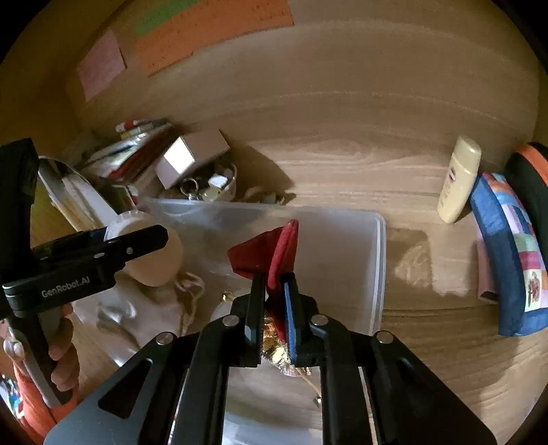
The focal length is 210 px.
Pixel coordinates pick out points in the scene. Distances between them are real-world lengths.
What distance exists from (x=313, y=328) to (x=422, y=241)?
187 millimetres

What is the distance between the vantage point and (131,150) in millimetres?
193

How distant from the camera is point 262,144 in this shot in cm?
25.2

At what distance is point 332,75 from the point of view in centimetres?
16.5

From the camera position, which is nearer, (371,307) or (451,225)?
(371,307)

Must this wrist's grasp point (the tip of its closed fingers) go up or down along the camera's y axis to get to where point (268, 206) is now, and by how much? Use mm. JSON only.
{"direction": "up", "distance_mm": 52}

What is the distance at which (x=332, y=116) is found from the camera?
0.200 meters

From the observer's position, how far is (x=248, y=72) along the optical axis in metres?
0.183

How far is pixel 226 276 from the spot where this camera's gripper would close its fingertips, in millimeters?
94

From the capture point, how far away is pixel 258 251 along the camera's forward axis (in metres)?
0.125

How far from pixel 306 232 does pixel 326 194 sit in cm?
12.4

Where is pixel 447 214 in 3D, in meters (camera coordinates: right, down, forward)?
(0.205, -0.015, 0.183)

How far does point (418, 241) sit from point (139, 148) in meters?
0.331

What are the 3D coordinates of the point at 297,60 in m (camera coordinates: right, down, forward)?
(0.026, -0.166, 0.161)

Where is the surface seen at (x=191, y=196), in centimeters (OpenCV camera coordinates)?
(-9.0, -3.4, 22.8)

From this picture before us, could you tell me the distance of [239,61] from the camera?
0.174m

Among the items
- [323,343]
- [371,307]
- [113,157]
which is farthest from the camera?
[113,157]

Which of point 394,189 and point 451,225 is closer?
point 451,225

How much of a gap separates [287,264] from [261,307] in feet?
0.115

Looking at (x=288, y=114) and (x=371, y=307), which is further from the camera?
(x=288, y=114)

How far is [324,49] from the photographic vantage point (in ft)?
0.475

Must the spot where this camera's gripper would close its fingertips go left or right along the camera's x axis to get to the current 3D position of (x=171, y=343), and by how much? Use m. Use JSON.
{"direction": "left", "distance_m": 0.038}

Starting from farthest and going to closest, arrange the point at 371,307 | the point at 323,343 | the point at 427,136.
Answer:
the point at 427,136 > the point at 371,307 > the point at 323,343

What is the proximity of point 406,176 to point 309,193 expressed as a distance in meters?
0.133

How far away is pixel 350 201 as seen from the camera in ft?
0.828

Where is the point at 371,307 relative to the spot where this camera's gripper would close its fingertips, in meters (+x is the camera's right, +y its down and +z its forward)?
(0.053, 0.007, -0.030)

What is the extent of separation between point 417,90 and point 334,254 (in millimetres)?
189
